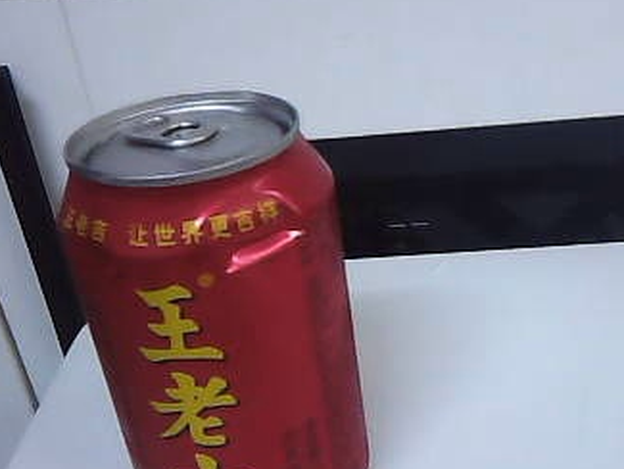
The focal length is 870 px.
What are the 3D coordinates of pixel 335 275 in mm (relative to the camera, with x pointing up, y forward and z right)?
(-10, 215, 6)

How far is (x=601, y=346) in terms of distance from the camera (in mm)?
296

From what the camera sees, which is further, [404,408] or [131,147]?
[404,408]

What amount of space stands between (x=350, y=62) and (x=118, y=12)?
0.10m

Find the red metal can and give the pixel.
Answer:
[217,323]

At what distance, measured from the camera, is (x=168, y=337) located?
0.652ft

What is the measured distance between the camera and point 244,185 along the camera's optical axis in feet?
0.63

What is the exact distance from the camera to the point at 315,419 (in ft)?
0.73

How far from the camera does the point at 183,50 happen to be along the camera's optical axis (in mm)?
377

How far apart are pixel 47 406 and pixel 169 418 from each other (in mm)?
101

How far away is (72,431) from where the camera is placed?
28.3cm

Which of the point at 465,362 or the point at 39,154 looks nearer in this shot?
the point at 465,362

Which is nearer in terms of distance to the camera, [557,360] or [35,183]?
[557,360]

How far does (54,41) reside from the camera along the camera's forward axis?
378mm

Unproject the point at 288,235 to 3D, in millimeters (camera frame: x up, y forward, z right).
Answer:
(0, 197, -5)

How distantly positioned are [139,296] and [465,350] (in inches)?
5.57

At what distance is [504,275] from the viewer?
1.121ft

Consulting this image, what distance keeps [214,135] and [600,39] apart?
227 millimetres
